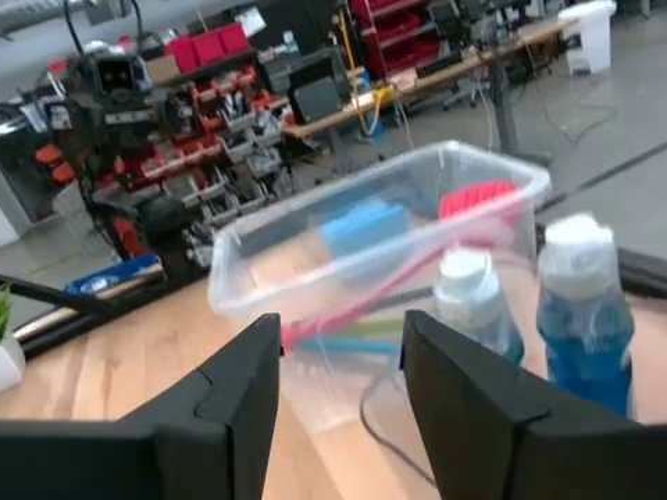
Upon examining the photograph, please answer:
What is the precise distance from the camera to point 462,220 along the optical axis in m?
0.298

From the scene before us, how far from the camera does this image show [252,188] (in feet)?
7.827

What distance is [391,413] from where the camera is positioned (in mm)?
366

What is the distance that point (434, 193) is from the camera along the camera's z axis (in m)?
0.475

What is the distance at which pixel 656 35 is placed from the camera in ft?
16.305

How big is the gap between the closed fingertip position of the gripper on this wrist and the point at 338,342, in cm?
22.0

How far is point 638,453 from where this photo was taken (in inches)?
1.72

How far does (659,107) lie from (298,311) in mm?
3746

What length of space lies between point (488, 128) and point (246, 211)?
2376mm

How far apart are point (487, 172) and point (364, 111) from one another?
2.103 meters

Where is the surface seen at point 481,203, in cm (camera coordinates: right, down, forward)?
(10.7, -3.4, 33.8)

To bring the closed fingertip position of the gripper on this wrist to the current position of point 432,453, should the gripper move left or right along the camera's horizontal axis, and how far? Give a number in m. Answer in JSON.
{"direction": "right", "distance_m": 0.019}

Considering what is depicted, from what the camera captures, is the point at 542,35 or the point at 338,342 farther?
the point at 542,35

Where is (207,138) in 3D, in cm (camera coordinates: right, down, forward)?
(-65.2, -57.7, 226.7)

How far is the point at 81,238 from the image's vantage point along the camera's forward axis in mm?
2622

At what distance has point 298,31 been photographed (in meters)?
4.738

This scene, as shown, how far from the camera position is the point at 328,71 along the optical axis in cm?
233.4

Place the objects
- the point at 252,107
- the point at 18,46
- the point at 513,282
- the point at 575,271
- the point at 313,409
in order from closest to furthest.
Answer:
the point at 575,271 < the point at 513,282 < the point at 313,409 < the point at 252,107 < the point at 18,46

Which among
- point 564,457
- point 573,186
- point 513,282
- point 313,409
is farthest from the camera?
point 573,186

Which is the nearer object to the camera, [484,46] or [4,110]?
[484,46]

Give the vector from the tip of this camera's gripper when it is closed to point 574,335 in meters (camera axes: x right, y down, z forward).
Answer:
(0.107, 0.019, 0.101)

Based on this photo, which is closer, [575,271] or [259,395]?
[259,395]

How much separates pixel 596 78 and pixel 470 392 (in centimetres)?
508.4

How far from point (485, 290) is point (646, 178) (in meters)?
2.674

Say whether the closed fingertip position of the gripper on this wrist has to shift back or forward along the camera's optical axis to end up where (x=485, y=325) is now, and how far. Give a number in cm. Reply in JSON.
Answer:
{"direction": "forward", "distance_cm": 10.0}

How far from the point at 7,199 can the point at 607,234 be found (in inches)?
223.58

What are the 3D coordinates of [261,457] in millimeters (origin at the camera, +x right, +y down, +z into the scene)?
(-13, 38, 80)
